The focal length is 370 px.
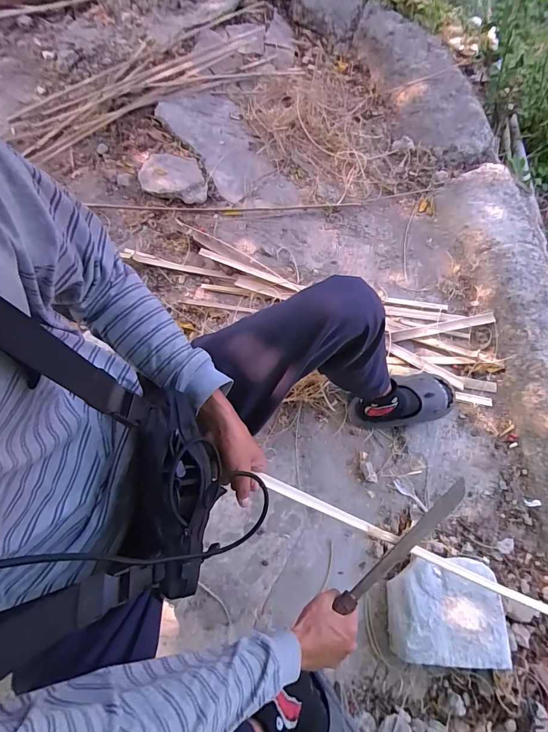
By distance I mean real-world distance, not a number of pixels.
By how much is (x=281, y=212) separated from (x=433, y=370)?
739mm

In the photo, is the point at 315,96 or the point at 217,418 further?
the point at 315,96

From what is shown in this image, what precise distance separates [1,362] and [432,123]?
166.8 cm

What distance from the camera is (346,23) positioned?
1.617m

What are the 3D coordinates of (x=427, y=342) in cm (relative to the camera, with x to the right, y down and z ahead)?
(46.4, -6.9, 108.5)

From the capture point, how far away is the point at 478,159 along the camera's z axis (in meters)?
1.392

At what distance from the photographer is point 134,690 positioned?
410 mm

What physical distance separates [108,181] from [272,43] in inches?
39.02

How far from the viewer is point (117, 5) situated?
1736 mm

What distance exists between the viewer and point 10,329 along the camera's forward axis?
274 mm

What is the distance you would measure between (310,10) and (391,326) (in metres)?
1.585

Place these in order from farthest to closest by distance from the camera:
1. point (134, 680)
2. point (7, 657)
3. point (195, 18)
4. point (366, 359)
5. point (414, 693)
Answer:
point (195, 18) → point (414, 693) → point (366, 359) → point (134, 680) → point (7, 657)

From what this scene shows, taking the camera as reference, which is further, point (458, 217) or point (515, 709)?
point (458, 217)

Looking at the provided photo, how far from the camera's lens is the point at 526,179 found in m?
1.485

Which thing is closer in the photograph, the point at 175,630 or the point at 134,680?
the point at 134,680

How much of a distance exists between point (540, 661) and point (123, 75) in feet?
7.414

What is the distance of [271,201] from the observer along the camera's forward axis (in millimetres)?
1302

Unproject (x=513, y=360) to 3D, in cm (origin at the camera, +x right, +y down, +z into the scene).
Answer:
(70.5, -1.4, 104.3)

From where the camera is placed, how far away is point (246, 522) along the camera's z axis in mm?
899

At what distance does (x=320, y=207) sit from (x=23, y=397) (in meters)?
1.188

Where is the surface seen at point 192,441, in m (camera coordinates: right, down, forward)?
(-0.097, 0.091, 0.451)

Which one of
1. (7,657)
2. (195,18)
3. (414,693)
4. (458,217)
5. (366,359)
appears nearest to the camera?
(7,657)

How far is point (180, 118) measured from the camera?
138.2 cm
